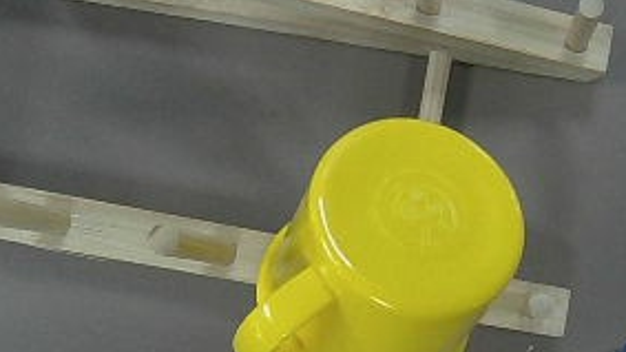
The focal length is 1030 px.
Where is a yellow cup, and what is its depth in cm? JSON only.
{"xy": [399, 246], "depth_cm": 29.2}
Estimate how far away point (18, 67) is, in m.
0.417
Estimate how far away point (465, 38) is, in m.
0.375
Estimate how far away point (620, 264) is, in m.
0.398
